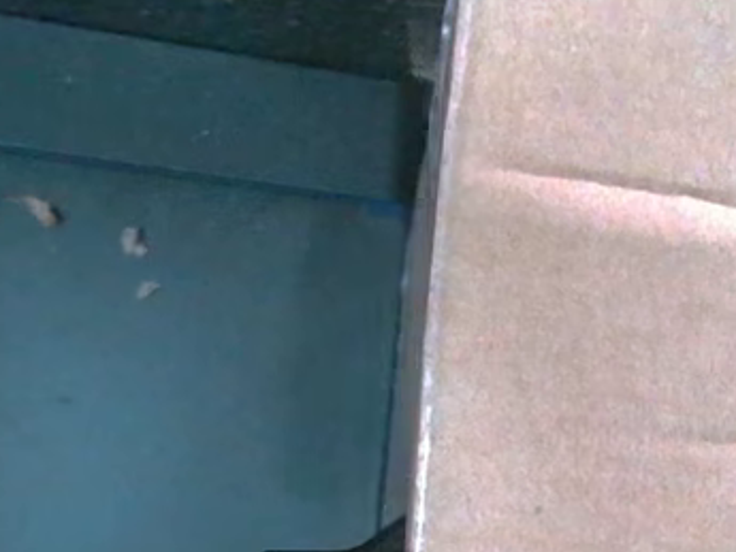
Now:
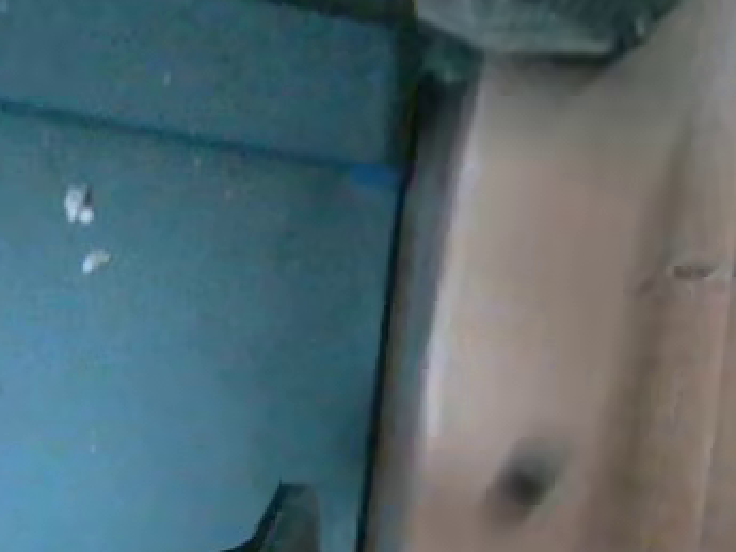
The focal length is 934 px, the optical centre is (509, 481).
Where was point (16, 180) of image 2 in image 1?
[81, 222]
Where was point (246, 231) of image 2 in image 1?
[275, 259]
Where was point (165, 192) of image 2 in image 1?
[206, 229]
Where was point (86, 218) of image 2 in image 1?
[140, 252]
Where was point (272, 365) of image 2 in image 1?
[300, 374]
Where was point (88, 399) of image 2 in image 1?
[144, 407]
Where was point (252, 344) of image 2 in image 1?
[283, 356]
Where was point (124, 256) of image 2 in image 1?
[173, 284]
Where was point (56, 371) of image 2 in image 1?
[117, 384]
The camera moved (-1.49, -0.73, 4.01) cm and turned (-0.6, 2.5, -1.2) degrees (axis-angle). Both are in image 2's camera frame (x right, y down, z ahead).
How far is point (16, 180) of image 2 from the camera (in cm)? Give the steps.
Same point in image 1: (81, 222)
Lens distortion: small
With the camera's turn undone = (81, 222) rotated by (0.6, -2.5, 1.2) degrees = (35, 196)
Shift in x = 35 - 16 = 19 px
Pixels from centre = 35 - 509 = -474 px
Depth = (focal length * move right - pixels from centre * move ahead) / shift = (934 * (-1.49) - (-474) * 4.01) / 19 = (-1391.66 - (-1900.74)) / 19 = 509.08 / 19 = 26.8 cm
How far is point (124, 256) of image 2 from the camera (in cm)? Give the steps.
Same point in image 1: (173, 284)
Lens distortion: small
With the camera's turn undone = (173, 284) rotated by (0.6, -2.5, 1.2) degrees = (130, 263)
Shift in y = 263 - 256 = 7 px, too small to triangulate
Depth ≈ 27.2 cm
